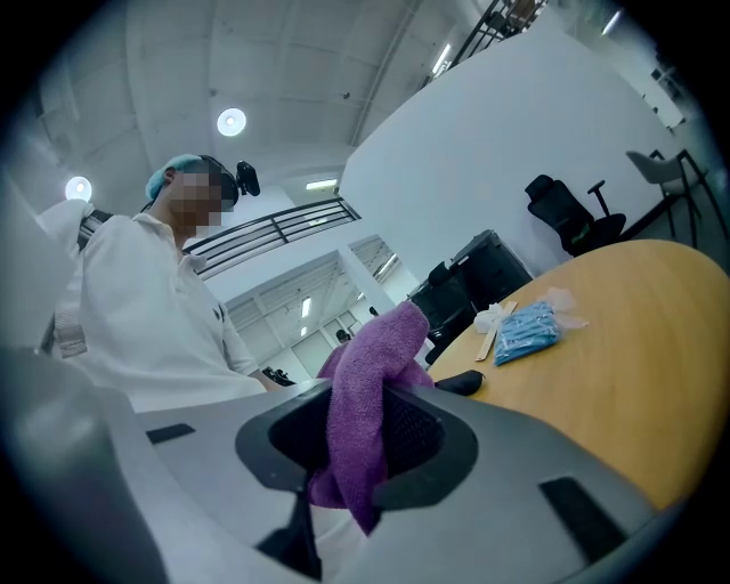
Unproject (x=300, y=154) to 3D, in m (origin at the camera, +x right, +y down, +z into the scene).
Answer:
(-1.650, -3.932, 3.828)

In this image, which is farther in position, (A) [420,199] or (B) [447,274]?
(A) [420,199]

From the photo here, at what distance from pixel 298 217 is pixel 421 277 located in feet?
8.508

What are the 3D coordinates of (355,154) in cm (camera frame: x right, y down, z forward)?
(-8.7, -251.4, 254.1)

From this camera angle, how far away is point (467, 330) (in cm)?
81.0

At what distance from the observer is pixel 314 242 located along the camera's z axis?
8.911 ft

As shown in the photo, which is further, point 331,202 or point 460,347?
point 331,202

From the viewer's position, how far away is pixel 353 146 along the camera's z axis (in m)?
4.790

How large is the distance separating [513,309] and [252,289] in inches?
106.44

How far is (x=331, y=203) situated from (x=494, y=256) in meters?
3.306

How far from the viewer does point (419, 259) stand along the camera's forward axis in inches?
107.74

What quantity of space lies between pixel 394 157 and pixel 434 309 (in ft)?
7.340

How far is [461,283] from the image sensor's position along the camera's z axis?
60.23 inches

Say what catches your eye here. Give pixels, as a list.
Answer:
- cloth [371,355]

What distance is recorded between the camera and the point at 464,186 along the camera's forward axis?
1.676 metres

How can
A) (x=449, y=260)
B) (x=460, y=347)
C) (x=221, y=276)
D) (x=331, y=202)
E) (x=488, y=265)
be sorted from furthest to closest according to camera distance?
(x=331, y=202), (x=221, y=276), (x=449, y=260), (x=488, y=265), (x=460, y=347)

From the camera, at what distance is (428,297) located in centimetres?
196.5

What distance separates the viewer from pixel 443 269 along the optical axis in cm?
159.1
